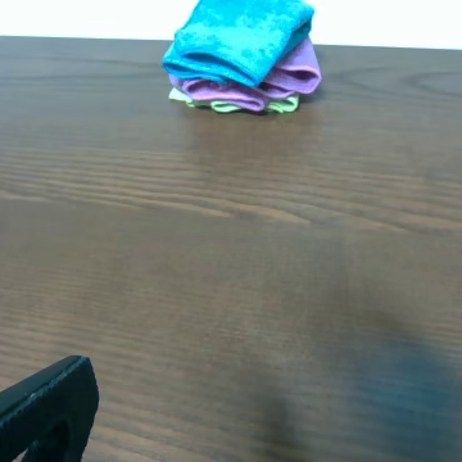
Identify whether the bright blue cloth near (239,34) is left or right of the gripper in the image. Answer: Left.
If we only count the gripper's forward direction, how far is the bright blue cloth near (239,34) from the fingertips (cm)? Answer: About 36.2 centimeters.
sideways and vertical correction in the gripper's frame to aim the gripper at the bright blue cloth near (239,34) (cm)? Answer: 4.2 centimeters left, then 6.8 centimeters up.
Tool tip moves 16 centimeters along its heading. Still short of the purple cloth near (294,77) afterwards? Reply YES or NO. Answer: YES.
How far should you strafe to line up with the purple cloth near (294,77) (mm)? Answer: 11 millimeters right.
